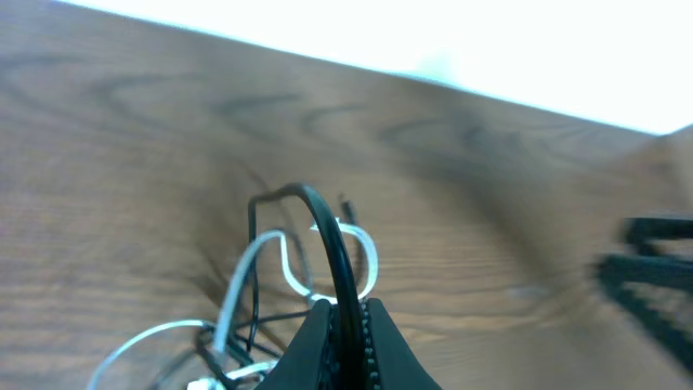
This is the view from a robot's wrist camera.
| farther target (the surface at (x=504, y=72), the surface at (x=214, y=284)) | the surface at (x=504, y=72) |
| further back: the surface at (x=95, y=373) or the surface at (x=204, y=108) | the surface at (x=204, y=108) |
| d(the surface at (x=95, y=373), the surface at (x=242, y=327)) | 4.3 in |
| estimated depth of the surface at (x=242, y=327) | 12.3 in |
| Distance (the surface at (x=44, y=160), the surface at (x=214, y=284)) | 7.0 in |
| the surface at (x=301, y=232) depth (from camera) | 14.4 in |
| point-to-point distance the surface at (x=301, y=232)–the surface at (x=204, y=108) | 6.5 in |
